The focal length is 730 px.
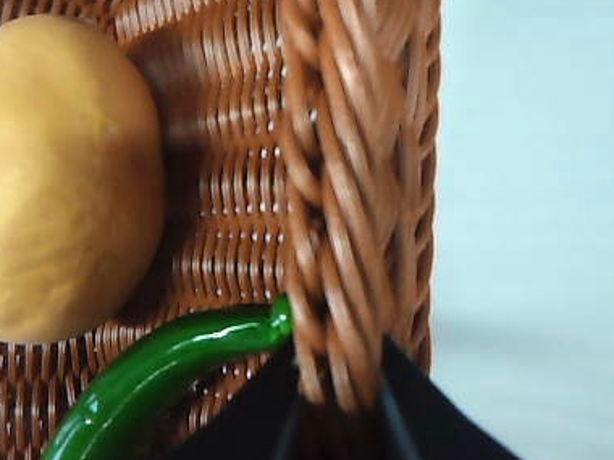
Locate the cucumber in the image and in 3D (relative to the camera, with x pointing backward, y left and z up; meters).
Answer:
(139, 391), at (-0.175, 0.039, -0.038)

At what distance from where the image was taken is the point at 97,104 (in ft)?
0.646

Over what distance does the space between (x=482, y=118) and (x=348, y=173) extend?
0.848 ft

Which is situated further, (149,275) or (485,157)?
(485,157)

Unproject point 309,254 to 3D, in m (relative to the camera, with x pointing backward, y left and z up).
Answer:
(-0.110, 0.000, -0.004)

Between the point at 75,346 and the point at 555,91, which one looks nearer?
the point at 75,346

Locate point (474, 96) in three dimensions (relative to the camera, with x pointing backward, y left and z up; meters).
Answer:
(-0.357, -0.083, 0.067)

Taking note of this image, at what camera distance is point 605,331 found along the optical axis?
0.283m

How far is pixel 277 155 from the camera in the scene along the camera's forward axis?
19.8 centimetres

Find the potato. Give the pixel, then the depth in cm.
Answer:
(42,196), 18.4 cm

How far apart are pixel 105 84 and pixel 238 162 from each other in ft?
0.136

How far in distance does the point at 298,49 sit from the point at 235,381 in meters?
0.104

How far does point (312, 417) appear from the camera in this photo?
0.108 metres

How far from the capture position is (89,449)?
17.4 cm

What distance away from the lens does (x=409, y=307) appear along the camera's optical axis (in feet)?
0.424

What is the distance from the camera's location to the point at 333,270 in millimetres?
108

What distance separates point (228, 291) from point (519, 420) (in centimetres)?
15.2

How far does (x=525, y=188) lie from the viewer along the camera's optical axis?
1.061 feet

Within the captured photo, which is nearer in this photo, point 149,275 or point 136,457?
point 136,457
